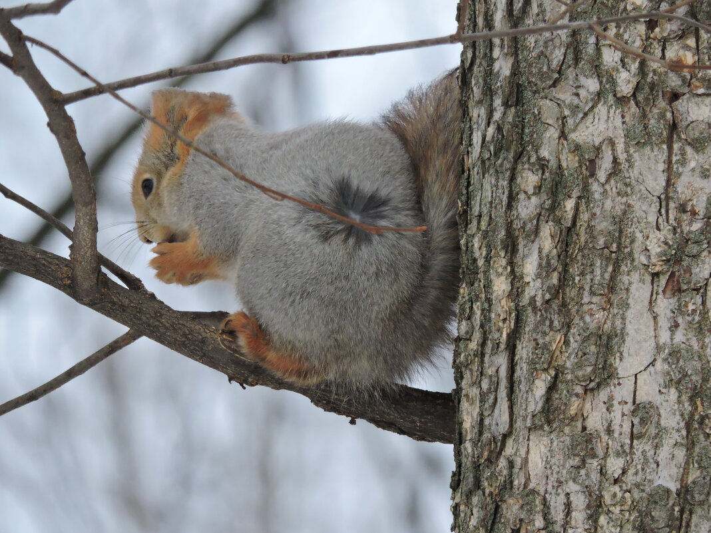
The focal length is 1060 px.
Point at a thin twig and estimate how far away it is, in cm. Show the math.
Pixel: (218, 160)
Endpoints: (27, 41), (419, 231)
Size in the image = sqrt((419 - 27)**2 + (231 - 41)**2) = 436 px
Actual size ~ 20.5 cm
Depth = focal length * actual size / size in the image = 1060 * 20.5 / 436 = 49.8 cm
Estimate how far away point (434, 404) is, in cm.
67.8
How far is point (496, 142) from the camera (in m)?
0.57
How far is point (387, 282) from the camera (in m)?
0.65
